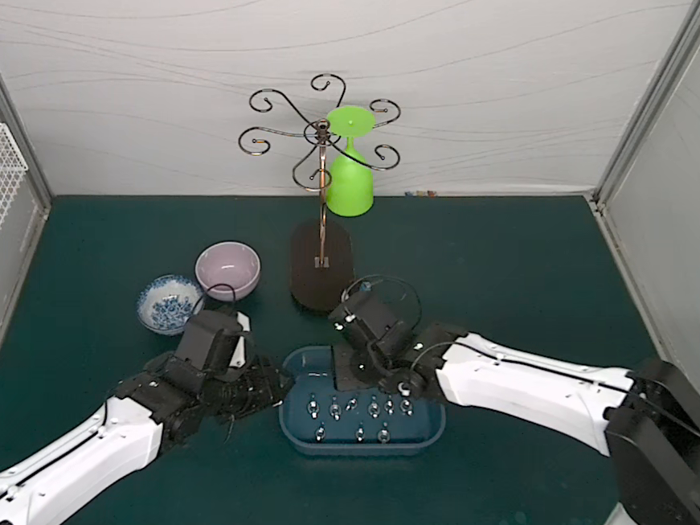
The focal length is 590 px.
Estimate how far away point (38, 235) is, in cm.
120.4
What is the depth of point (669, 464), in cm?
46.1
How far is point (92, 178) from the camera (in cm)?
121.6
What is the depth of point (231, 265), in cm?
107.3
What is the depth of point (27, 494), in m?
0.465
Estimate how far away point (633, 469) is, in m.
0.463
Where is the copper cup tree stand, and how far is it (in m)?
(322, 256), 1.091 m
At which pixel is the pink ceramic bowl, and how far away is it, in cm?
(226, 270), 107.0 cm
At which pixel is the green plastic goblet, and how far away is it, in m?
(350, 184), 0.949 m
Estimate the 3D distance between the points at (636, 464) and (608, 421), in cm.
3.5
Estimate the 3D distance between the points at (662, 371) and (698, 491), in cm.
9.4
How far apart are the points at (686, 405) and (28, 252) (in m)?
1.134
